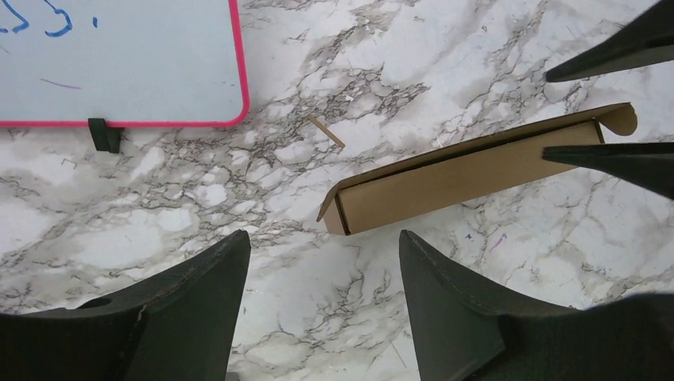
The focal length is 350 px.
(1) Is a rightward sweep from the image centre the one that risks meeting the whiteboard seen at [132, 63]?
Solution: No
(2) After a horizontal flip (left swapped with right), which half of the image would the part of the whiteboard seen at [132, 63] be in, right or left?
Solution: Right
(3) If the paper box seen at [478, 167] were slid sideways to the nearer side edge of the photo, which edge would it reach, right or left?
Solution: Right
